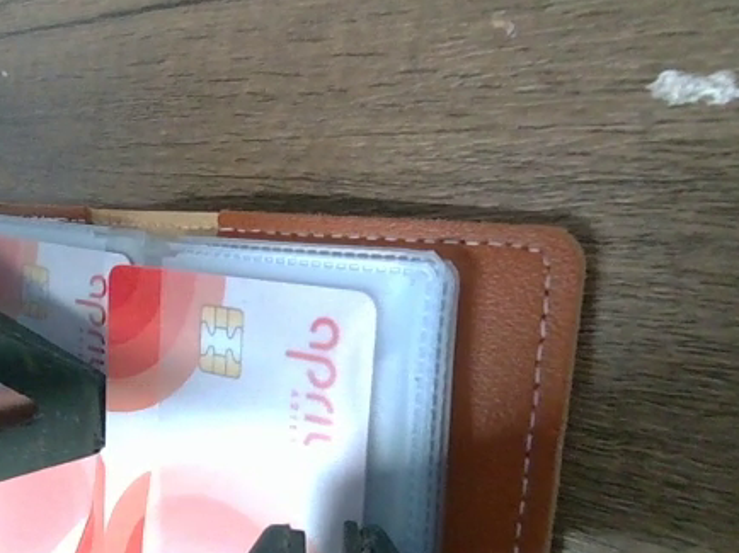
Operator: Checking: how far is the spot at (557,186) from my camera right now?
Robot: It's roughly 8.8 cm from the lens.
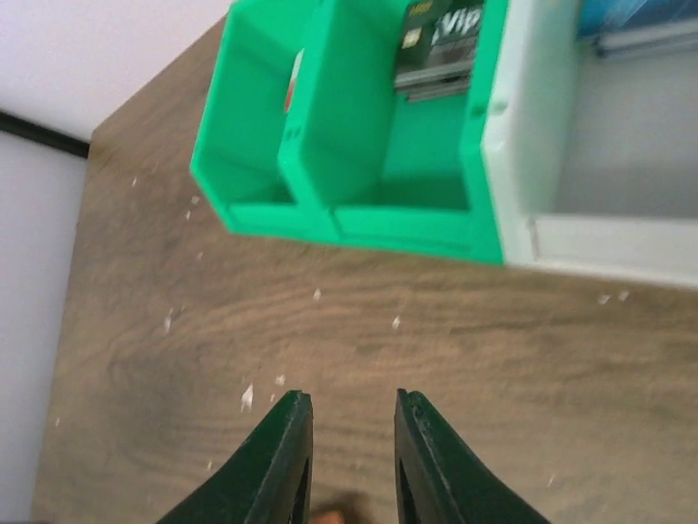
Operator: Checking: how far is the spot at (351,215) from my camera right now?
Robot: It's roughly 25.8 cm from the lens.
